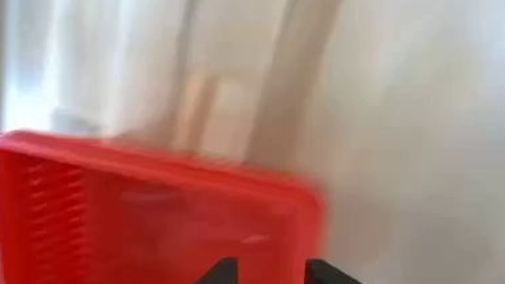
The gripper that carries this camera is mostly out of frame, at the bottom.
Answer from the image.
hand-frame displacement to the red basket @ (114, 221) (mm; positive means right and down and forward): (-84, 49, 152)
